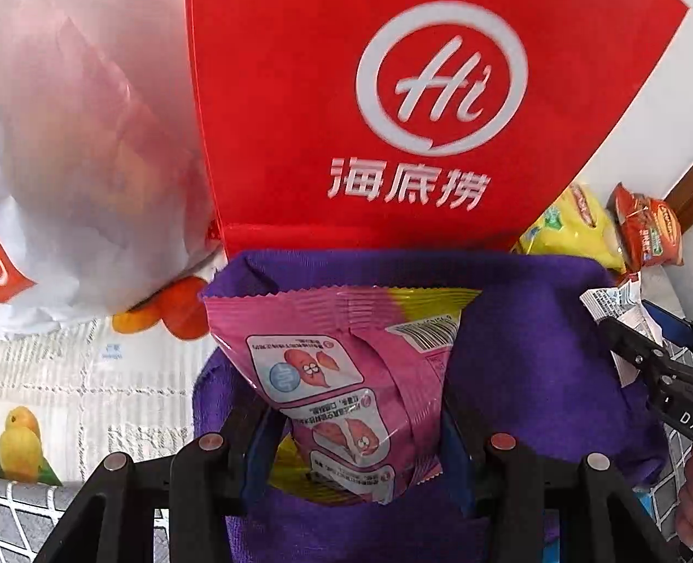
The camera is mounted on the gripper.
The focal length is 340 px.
- Find the distance between the spot at (400, 156) and the camera.
Options: 109 mm | 46 mm | 71 mm | 166 mm
- 166 mm
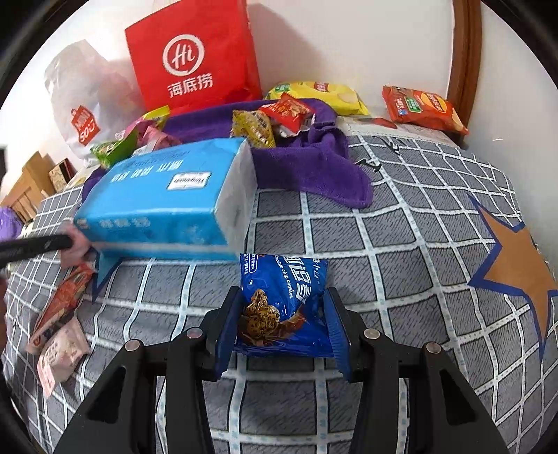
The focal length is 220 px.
- Find the distance between the spot at (319, 378) and the camera.
Options: 94 mm | 48 mm
- 94 mm
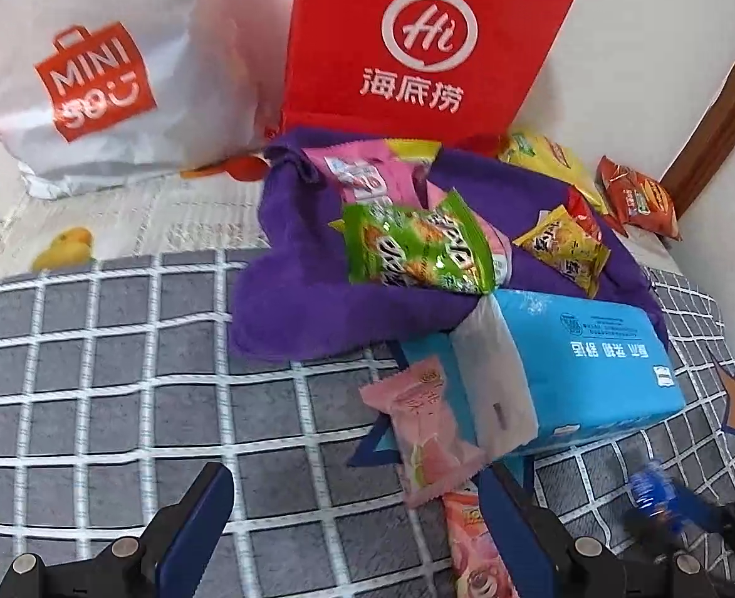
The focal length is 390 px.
- Find the distance between the spot at (44, 449) and the camera.
Options: 67 mm | 139 mm
- 139 mm
